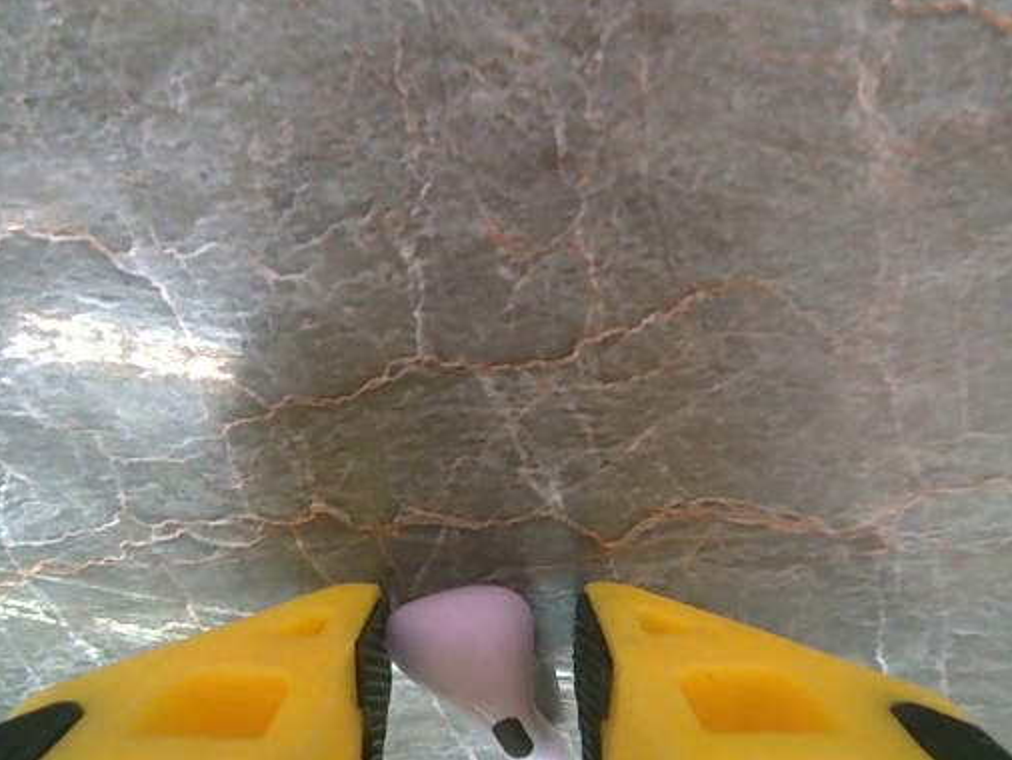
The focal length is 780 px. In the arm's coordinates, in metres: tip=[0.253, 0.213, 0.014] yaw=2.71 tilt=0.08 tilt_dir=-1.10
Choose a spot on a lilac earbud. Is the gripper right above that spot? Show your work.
Lilac earbud: pixel (461, 641)
Spot straight below the gripper: (483, 617)
Offset right in the picture ≈ -0.002 m
Offset up in the picture ≈ 0.001 m
Picture right, in the arm's axes = (cos(yaw), sin(yaw)) = (cos(2.71), sin(2.71)) = (-0.908, 0.418)
Picture up, in the arm's axes = (-sin(yaw), cos(yaw)) = (-0.418, -0.908)
Move = offset right × picture right + offset up × picture up = -0.002 × (-0.908, 0.418) + 0.001 × (-0.418, -0.908) = (0.001, -0.002) m
New position = tip + move = (0.253, 0.213) + (0.001, -0.002) = (0.254, 0.211) m
Distance to move = √(0.001² + (-0.002)²) = 0.002 m
Lined up (within 0.02 m)? 0.002 < 0.02, so yes
